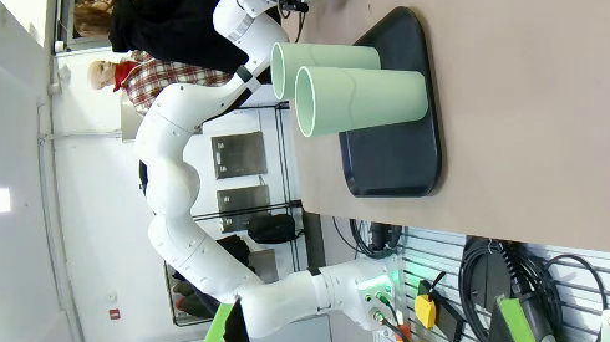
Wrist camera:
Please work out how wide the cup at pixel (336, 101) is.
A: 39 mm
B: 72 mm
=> B
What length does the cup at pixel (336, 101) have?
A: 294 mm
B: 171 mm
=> B
